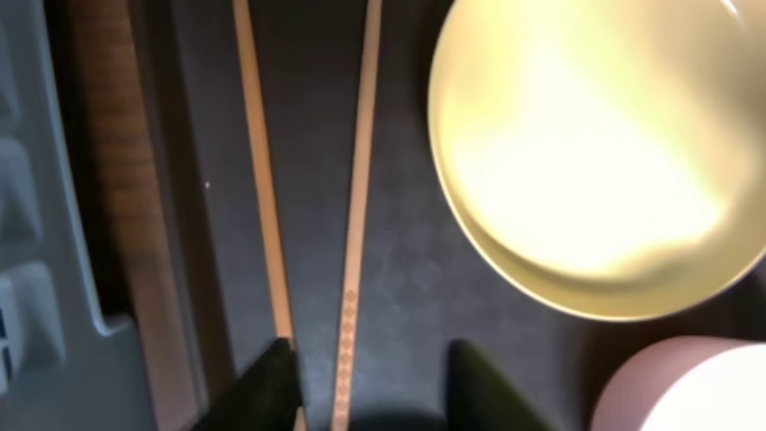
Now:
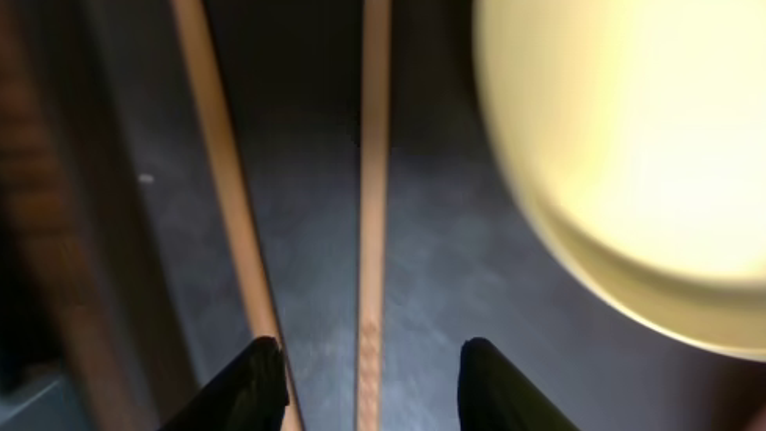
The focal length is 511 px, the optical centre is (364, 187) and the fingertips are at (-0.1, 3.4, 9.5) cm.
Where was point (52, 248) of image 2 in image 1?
[136, 231]
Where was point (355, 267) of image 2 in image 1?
[343, 250]
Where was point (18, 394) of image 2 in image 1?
[111, 322]
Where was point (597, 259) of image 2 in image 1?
[503, 256]
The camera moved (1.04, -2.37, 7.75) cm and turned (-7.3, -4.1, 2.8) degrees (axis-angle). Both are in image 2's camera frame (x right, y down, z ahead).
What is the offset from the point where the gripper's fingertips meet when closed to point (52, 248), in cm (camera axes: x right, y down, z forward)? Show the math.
Same point in image 1: (136, 231)
Lens distortion: small
With the camera's turn undone = (136, 231) rotated by (7.3, 4.1, -2.8) degrees = (180, 175)
Shift in x = 180 - 52 = 128 px
Pixels from centre = 180 - 364 = -184 px
Depth = (focal length · move right - pixels from centre · move ahead) / shift = (511 · 1.04 - (-184) · 7.75) / 128 = (531.44 - (-1426)) / 128 = 1957.44 / 128 = 15.3 cm
Right of the camera = (x - centre x) · depth / focal length = (52 - 364) · 15.3 / 511 = -9.3 cm
Down from the camera = (y - centre y) · depth / focal length = (248 - 187) · 15.3 / 511 = 1.8 cm
Offset = (right, down, depth) - fingertips = (-9.3, 1.8, 15.3) - (-0.1, 3.4, 9.5) = (-9.2, -1.6, 5.8) cm
Between the fingers? no
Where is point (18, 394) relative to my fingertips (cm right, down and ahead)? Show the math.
Same point in image 1: (111, 322)
Lens distortion: small
With the camera's turn undone = (111, 322) rotated by (7.3, 4.1, -2.8) degrees = (166, 262)
Shift in x = 166 - 18 = 148 px
Pixels from centre = 166 - 364 = -198 px
Depth = (focal length · move right - pixels from centre · move ahead) / shift = (511 · 1.04 - (-198) · 7.75) / 148 = (531.44 - (-1534.5)) / 148 = 2065.94 / 148 = 14.0 cm
Right of the camera ≈ -9.7 cm
Down from the camera ≈ 5.7 cm
Offset = (right, down, depth) - fingertips = (-9.7, 5.7, 14.0) - (-0.1, 3.4, 9.5) = (-9.6, 2.3, 4.5) cm
Between the fingers? no
